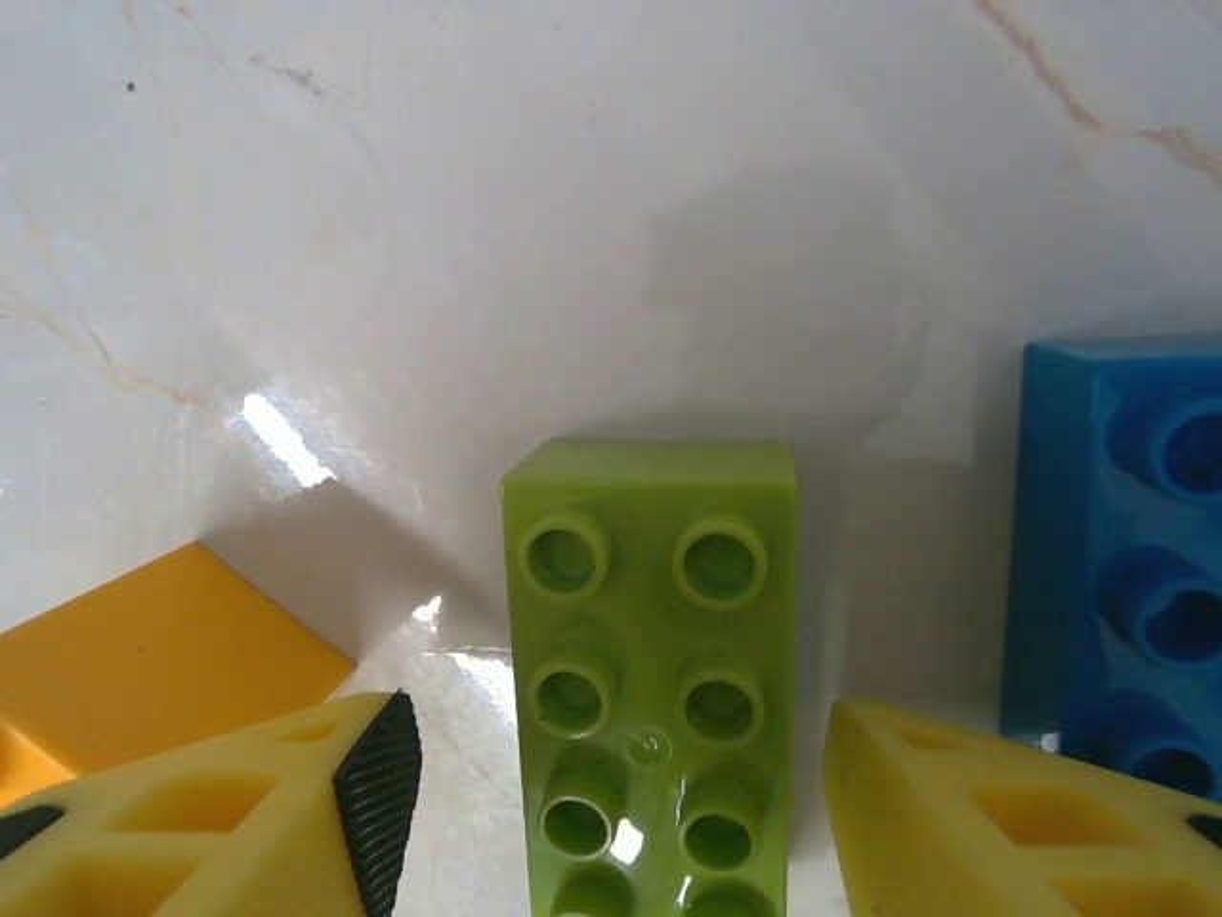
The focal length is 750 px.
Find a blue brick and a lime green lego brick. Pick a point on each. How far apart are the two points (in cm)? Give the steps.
Blue brick: pixel (1114, 629), depth: about 7.3 cm
Lime green lego brick: pixel (652, 553), depth: about 7.8 cm
Offset across the image: about 4.5 cm
Depth offset = 7.8 - 7.3 = 0.5 cm
Total distance = sqrt(offset across the image^2 + depth offset^2) = sqrt(4.5^2 + 0.5^2) = 4.5 cm
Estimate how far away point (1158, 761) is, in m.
0.07
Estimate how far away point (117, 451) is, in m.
0.11
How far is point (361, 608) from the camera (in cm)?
11.0
